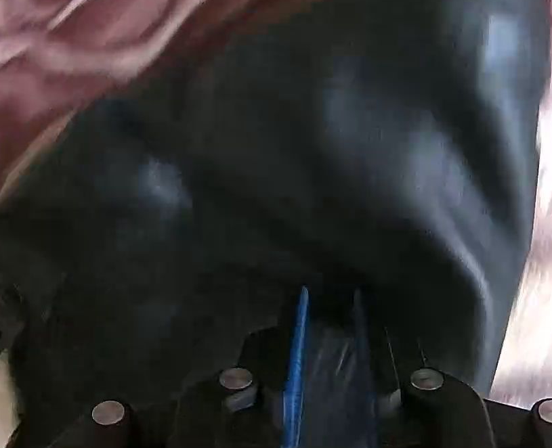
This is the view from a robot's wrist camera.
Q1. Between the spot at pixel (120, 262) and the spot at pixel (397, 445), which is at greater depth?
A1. The spot at pixel (120, 262)

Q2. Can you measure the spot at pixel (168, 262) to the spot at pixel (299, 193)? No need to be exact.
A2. Approximately 55 millimeters

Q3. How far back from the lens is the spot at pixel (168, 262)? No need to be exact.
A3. Approximately 147 millimeters

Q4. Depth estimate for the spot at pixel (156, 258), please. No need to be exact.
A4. Approximately 148 millimeters

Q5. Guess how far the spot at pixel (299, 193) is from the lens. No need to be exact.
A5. Approximately 128 millimeters

